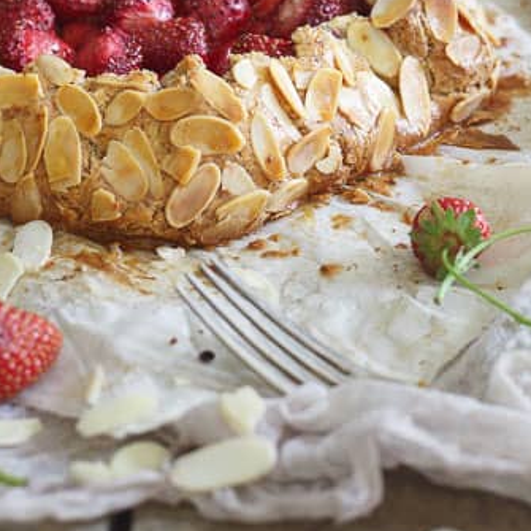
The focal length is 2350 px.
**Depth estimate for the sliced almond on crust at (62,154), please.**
0.667 meters

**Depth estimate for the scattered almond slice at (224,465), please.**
0.590 meters

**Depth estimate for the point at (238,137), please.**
0.667 meters

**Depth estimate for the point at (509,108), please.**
0.749 meters

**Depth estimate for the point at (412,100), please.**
0.716 meters

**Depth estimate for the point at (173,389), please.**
0.616 meters

